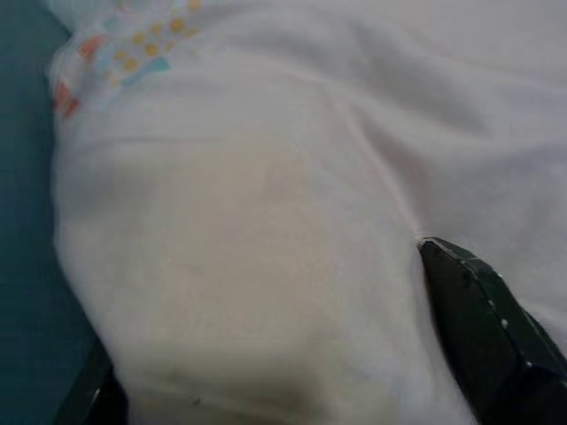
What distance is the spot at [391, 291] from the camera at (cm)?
7.2 cm.
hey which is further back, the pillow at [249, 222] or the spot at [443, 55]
The spot at [443, 55].
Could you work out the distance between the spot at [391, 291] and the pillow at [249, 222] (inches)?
1.2 in.
